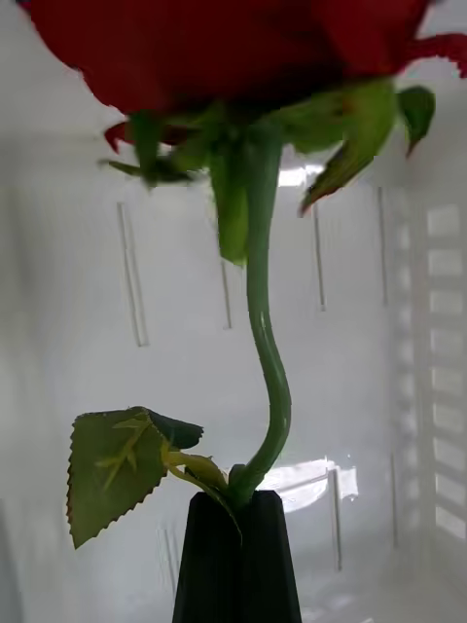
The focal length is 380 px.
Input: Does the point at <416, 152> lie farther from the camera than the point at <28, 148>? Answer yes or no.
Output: yes
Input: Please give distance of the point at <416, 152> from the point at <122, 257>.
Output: 18.7 centimeters
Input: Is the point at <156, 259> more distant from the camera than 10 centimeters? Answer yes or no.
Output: yes
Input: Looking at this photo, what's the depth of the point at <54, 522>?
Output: 20.1 centimeters
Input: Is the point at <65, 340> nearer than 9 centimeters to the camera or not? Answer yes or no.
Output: no
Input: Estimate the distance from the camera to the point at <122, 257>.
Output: 19.8 centimeters
